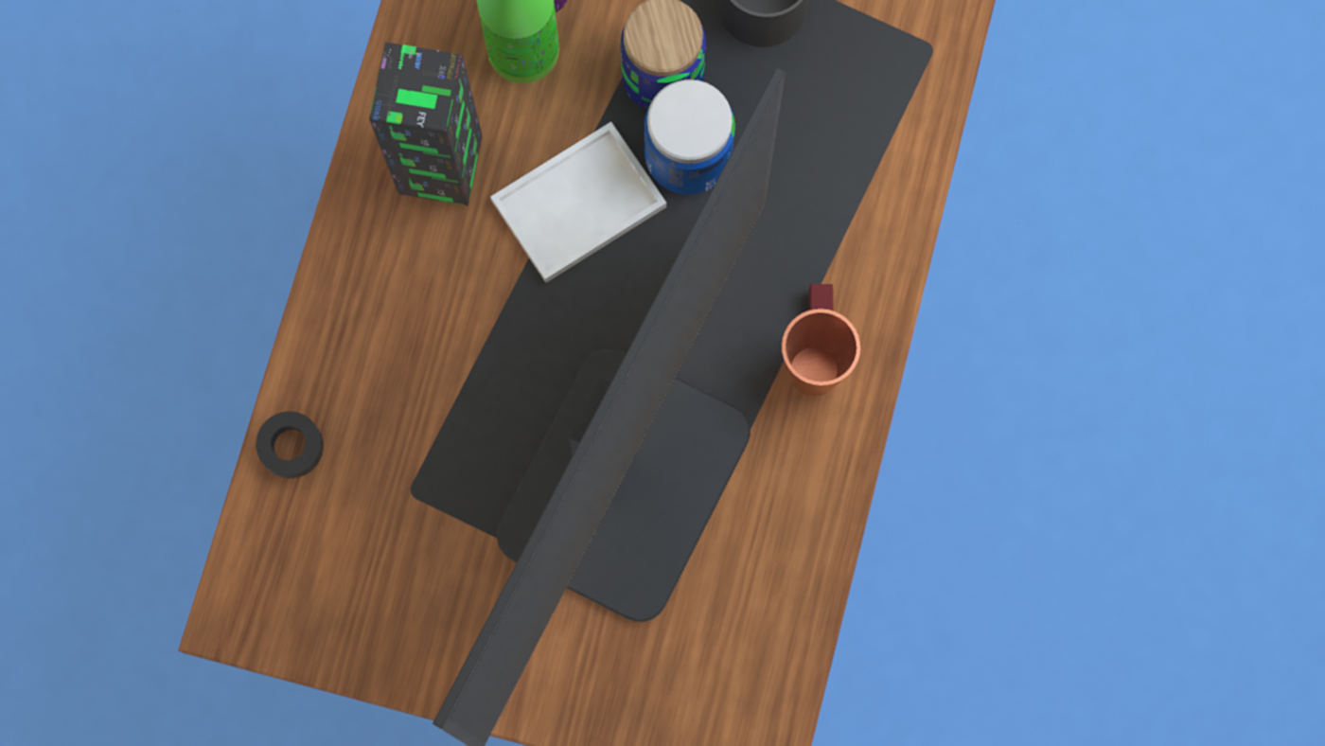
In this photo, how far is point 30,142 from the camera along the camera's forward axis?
2889 millimetres

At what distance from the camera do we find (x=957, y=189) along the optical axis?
2.875m

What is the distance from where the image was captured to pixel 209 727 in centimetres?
272.1

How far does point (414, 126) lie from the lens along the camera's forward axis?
73.78 inches

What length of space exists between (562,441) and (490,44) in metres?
0.376

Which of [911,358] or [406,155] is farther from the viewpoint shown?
[911,358]

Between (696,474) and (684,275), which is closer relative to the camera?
(684,275)

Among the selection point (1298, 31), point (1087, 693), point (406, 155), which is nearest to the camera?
point (406, 155)

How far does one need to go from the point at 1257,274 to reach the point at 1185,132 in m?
0.211

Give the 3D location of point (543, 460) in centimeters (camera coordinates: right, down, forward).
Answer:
(-10.9, 8.1, 201.9)

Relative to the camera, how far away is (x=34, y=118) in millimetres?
2896

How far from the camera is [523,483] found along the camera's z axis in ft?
6.610

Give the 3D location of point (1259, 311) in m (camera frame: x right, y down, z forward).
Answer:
(0.772, -0.079, 2.838)

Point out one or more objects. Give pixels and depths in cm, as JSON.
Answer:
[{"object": "tray", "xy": [578, 202], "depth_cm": 208.1}]

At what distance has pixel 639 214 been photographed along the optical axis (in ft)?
6.782

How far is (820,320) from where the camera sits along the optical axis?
1.981 meters

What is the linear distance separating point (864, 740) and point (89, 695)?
966 mm

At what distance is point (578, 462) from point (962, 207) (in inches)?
54.16
